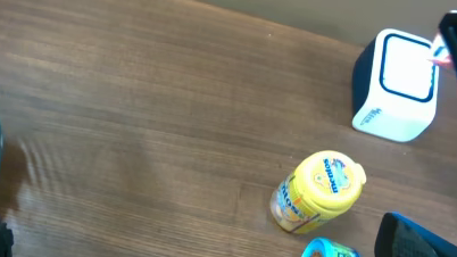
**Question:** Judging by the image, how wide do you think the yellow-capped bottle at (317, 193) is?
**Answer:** 5.4 cm

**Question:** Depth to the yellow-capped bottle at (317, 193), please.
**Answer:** 32.9 cm

